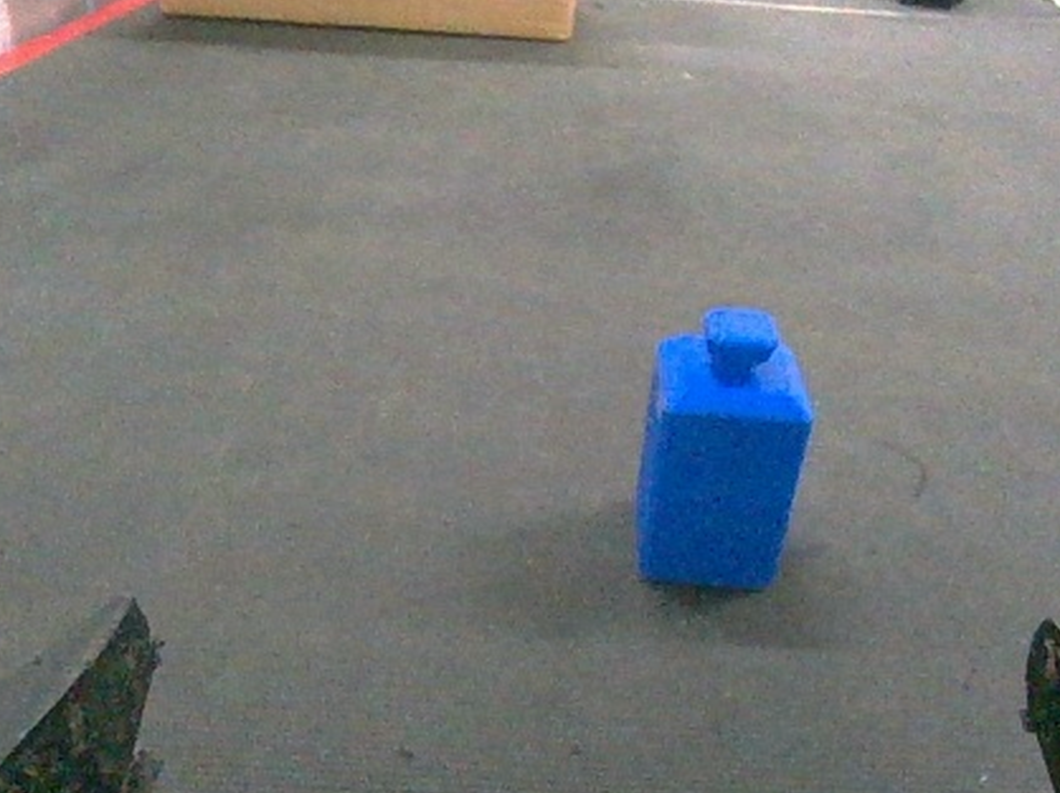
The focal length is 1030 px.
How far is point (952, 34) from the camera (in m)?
1.332
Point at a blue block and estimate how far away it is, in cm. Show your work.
Position in the image: (723, 452)
Edge pixels: (706, 585), (744, 309)
Size in pixels = sqrt((744 - 706)^2 + (585 - 309)^2) = 279 px
Physical size: about 9.3 cm
Distance = focal length * physical size / size in pixels = 1030 * 9.3 / 279 = 34.3 cm
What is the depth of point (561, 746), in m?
0.289
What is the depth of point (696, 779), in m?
0.282
